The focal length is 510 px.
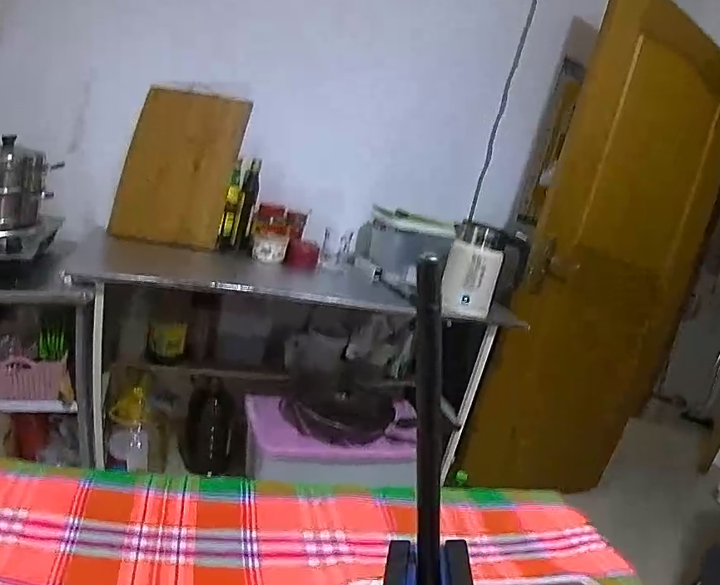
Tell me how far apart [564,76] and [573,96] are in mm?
144

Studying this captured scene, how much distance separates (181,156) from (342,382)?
32.00 inches

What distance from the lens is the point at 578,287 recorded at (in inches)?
61.07

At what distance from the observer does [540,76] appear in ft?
5.48

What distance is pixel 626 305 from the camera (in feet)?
5.45

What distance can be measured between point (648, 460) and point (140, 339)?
2.57 m

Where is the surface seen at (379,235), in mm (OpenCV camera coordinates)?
(57, -171, 1536)

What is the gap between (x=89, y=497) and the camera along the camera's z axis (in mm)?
402

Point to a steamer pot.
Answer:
[6,182]

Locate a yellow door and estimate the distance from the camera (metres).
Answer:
[613, 256], 1.564 metres

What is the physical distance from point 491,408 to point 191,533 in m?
1.32

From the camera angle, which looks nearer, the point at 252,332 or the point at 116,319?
the point at 116,319

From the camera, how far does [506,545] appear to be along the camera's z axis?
462 millimetres

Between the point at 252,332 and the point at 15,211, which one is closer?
the point at 15,211

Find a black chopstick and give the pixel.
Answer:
(428,389)

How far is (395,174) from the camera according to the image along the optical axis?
163.6 centimetres

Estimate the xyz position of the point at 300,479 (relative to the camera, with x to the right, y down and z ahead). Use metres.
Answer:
(-0.164, 0.480, 1.266)

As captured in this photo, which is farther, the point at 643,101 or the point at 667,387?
the point at 667,387

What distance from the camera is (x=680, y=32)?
1361 mm

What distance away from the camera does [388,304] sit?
1243 mm
